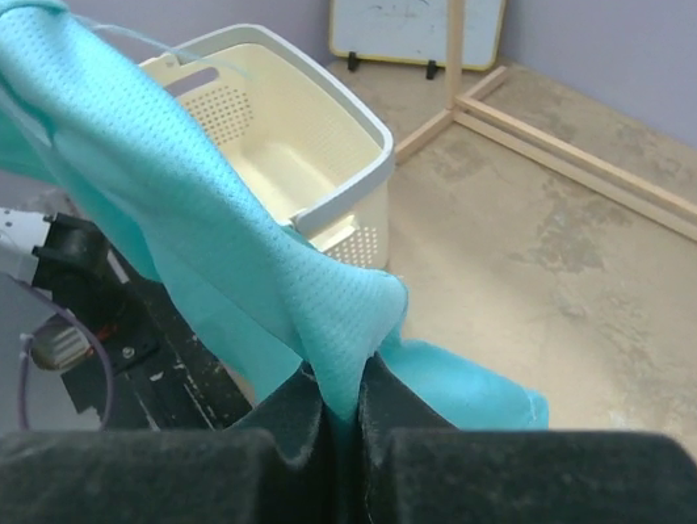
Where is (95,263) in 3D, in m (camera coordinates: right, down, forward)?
(-0.287, 0.002, 0.580)

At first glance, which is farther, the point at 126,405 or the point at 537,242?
the point at 537,242

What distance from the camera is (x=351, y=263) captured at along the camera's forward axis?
0.592m

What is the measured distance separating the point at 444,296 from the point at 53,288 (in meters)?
0.456

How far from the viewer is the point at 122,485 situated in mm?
31

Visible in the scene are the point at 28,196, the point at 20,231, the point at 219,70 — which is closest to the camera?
the point at 20,231

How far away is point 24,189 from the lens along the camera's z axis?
2.646 feet

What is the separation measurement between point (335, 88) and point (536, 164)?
334mm

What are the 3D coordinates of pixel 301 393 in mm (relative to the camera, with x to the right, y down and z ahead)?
(-9, 24, 93)

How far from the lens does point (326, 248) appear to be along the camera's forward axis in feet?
1.748

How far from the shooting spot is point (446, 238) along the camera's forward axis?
69.2 centimetres

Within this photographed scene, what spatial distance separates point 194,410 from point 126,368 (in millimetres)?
108

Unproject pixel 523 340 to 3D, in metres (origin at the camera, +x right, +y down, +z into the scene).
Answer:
(0.200, 0.090, 0.587)

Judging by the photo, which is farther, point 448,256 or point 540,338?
point 448,256

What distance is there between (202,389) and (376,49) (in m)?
0.664

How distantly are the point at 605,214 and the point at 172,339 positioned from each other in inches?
23.09

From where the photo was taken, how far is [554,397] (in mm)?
542

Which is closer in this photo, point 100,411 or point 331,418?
point 331,418

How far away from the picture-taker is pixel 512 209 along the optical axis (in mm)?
709

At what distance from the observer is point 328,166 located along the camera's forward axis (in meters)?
0.741

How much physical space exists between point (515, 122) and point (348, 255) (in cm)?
35.3

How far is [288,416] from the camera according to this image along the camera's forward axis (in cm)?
8.2

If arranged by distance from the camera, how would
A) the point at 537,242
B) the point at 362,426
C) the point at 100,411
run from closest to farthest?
the point at 362,426, the point at 100,411, the point at 537,242
